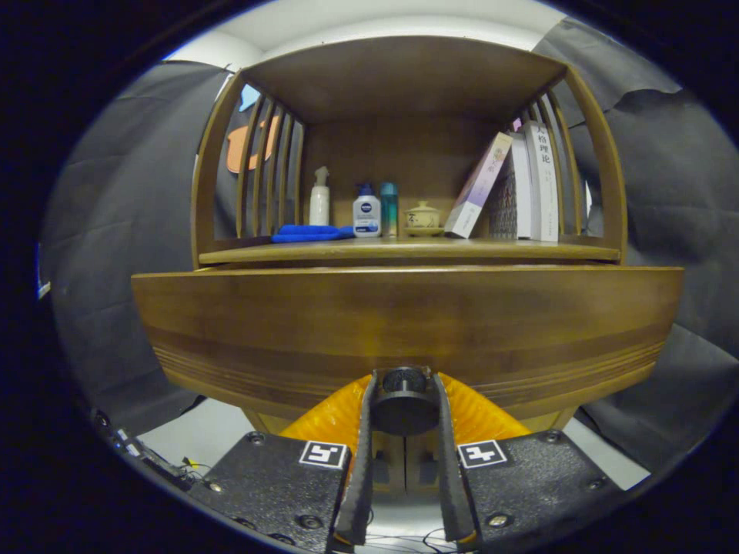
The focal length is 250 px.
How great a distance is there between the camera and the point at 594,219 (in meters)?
0.617

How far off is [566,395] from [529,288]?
123 millimetres

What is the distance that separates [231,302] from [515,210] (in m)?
0.436

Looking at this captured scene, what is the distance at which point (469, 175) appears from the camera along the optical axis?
482 mm

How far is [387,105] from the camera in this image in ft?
1.421

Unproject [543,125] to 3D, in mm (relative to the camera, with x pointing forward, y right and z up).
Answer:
(278, 296, 325)

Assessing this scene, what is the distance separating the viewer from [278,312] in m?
0.145

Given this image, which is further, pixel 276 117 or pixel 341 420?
pixel 276 117

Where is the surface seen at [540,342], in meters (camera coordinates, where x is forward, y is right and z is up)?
(0.124, 0.106, -0.049)

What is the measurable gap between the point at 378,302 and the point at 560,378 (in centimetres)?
15.0

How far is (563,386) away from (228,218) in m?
1.161

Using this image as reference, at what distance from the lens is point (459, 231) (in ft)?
1.212

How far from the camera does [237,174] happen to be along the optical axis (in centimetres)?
85.9

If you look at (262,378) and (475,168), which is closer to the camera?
(262,378)

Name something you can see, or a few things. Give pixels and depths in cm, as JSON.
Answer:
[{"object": "small lidded pot", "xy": [423, 218], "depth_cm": 46.4}, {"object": "lotion bottle", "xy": [366, 211], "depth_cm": 51.6}, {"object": "countertop", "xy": [409, 248], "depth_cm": 22.1}, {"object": "round dark knob", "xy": [404, 400], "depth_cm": 10.1}, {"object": "blue cloth", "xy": [309, 232], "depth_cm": 44.4}, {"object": "white pump bottle", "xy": [320, 198], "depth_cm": 52.0}]

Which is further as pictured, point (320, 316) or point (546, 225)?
point (546, 225)

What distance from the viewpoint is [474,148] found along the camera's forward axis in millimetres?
483

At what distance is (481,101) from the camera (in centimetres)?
36.4
